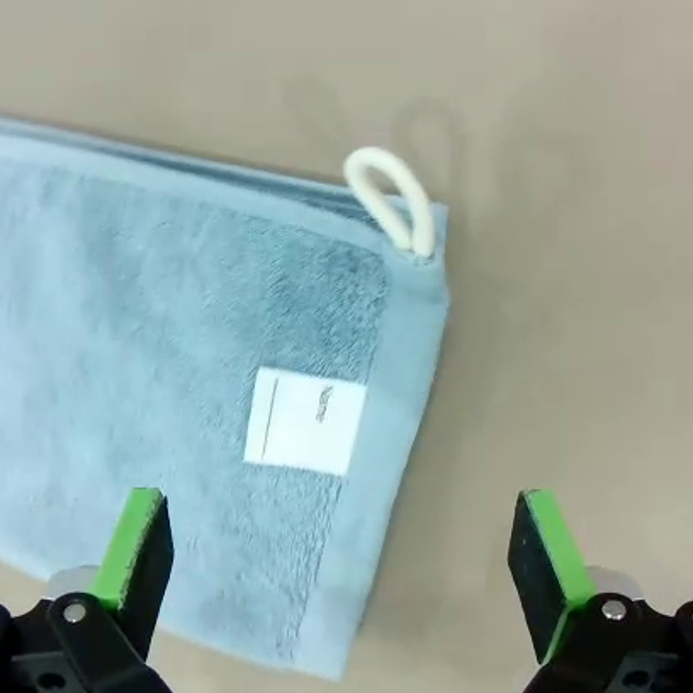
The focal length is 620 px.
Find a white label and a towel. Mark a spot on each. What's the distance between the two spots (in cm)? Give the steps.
White label: pixel (306, 416), depth ~ 19.6 cm
Towel: pixel (56, 321), depth ~ 19.8 cm
Difference in the image plane ~ 9.3 cm
Depth difference = 19.8 - 19.6 = 0.2 cm
Straight-line distance = sqrt(difference in the image plane**2 + depth difference**2) = sqrt(9.3**2 + 0.2**2) = 9.3 cm
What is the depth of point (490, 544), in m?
0.20
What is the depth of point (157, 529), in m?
0.11
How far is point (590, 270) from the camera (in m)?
0.18
